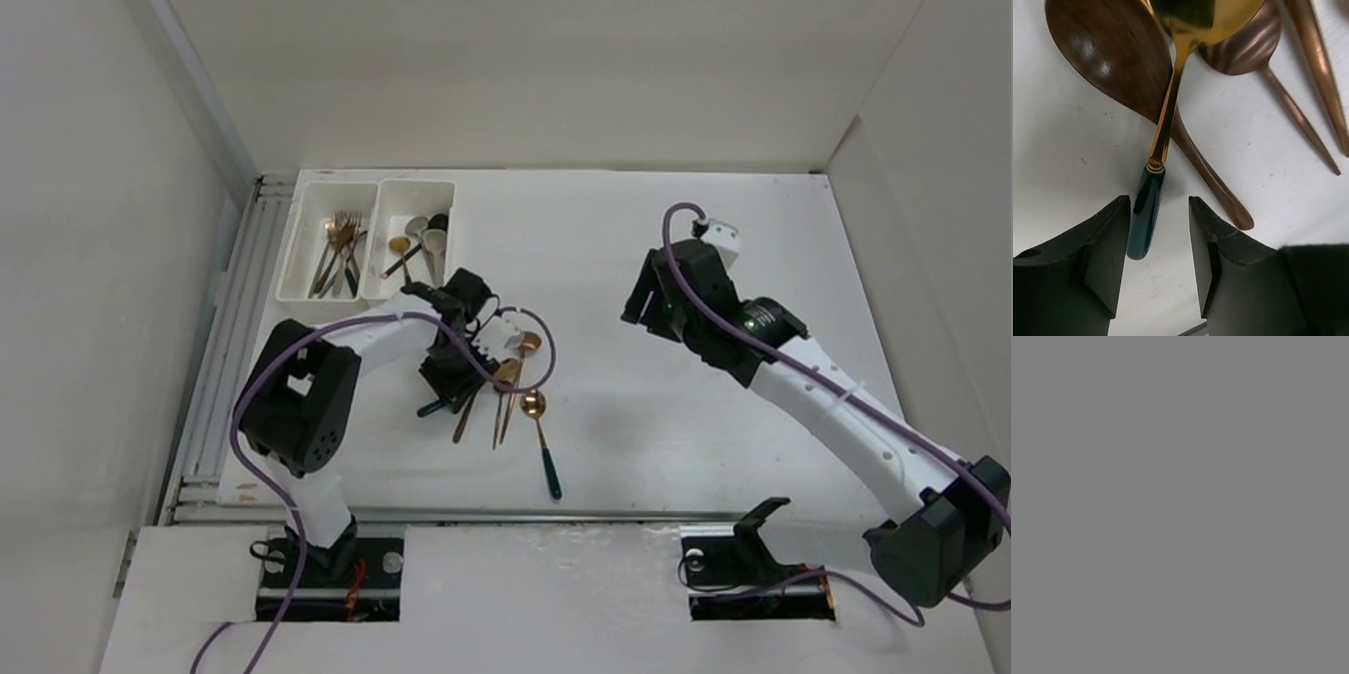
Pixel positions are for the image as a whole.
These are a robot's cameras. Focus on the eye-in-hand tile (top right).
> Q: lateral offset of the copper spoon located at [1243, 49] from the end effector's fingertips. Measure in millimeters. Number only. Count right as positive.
+34
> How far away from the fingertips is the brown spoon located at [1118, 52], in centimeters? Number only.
7.9
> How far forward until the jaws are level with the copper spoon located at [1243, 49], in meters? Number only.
0.017
